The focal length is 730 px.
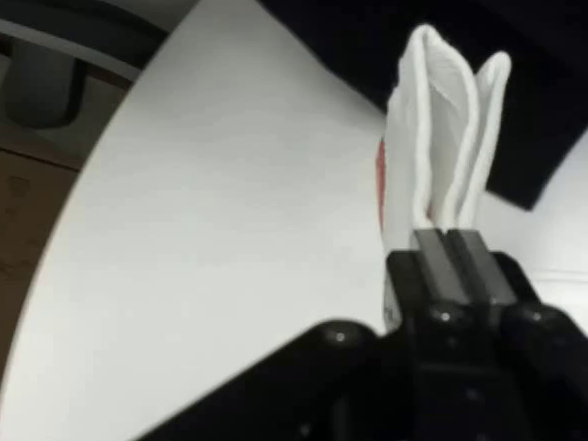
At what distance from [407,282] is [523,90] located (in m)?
0.26

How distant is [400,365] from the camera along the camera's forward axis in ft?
0.40

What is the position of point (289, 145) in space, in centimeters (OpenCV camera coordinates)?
(-0.3, -4.8, 46.8)

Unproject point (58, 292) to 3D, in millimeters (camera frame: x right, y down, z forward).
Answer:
(-177, 54, 559)

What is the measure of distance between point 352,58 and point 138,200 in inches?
8.22

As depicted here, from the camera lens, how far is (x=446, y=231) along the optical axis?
16.9 cm

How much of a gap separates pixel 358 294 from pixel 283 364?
31.7cm

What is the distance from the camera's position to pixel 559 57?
0.34 meters

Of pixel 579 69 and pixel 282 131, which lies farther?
pixel 282 131

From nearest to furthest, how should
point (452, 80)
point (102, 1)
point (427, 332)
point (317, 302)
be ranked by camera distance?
point (427, 332) < point (452, 80) < point (317, 302) < point (102, 1)

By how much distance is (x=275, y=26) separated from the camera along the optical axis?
488 millimetres

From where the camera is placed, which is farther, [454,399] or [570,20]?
[570,20]

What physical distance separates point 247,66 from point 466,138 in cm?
33.2

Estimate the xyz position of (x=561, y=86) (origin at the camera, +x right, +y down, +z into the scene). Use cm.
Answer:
(13.8, -6.9, 37.5)

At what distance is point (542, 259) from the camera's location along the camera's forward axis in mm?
377

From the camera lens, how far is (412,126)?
18.6 centimetres

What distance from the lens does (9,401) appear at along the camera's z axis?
1.861ft

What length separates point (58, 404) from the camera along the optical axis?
0.54 m

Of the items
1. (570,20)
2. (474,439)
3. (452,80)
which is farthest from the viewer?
(570,20)

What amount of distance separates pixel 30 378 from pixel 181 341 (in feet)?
0.48

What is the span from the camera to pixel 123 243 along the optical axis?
53.0cm

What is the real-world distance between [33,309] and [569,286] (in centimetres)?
39.5

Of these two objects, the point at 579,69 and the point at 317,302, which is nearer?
the point at 579,69
